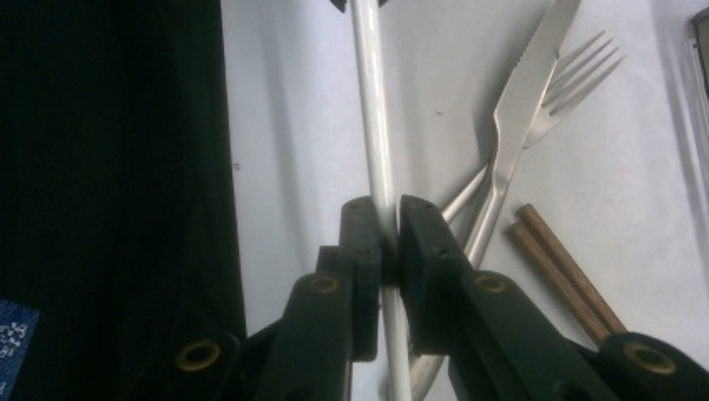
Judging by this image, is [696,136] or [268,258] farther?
[696,136]

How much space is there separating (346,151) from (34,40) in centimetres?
14.5

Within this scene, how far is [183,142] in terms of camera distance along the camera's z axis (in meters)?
0.165

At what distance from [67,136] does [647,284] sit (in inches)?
11.53

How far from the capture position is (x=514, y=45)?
189 mm

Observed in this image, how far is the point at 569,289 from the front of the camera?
17.1cm

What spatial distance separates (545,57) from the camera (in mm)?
174

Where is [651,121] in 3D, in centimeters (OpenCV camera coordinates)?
(16.4, -4.4, 19.9)

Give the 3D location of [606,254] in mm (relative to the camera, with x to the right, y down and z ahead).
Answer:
(129, 28, 185)

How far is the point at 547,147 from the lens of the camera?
0.186m

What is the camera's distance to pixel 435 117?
6.96 inches

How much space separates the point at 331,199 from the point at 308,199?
1.0cm

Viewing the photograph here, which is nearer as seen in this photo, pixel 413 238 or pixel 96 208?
pixel 413 238

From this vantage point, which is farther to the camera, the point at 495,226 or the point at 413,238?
the point at 495,226

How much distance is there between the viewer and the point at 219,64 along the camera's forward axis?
0.529 feet

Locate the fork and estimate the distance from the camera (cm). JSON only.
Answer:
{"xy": [549, 104], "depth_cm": 18.5}

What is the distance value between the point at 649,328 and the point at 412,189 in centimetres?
14.4

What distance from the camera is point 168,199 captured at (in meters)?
0.169
